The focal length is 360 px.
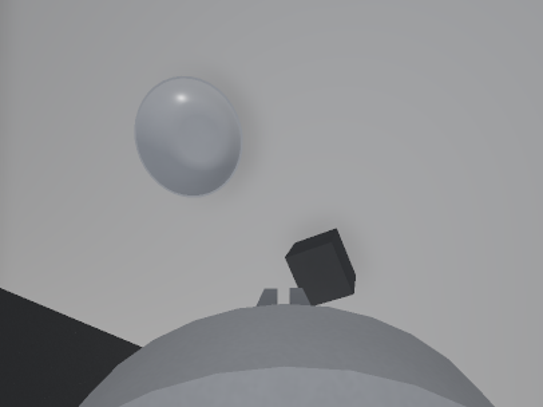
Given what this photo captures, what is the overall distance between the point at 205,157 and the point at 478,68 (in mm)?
372

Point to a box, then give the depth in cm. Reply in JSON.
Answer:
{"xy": [321, 268], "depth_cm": 45.9}

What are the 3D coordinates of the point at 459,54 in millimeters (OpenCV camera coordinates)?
(226, -177, 428)

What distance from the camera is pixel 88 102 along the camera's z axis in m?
0.58

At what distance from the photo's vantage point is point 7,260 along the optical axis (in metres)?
0.69

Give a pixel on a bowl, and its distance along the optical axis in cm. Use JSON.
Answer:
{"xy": [189, 137], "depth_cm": 53.8}

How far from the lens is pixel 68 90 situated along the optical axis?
1.906 feet

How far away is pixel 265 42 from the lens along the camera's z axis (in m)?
0.49

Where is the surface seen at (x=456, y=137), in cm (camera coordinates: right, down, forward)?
(23.4, -8.2, 44.5)

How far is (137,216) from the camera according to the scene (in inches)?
23.42

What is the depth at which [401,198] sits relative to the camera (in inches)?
18.79

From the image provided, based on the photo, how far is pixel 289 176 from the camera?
513 mm

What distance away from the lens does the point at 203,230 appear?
0.57 m

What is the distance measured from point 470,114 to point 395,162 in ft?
0.34
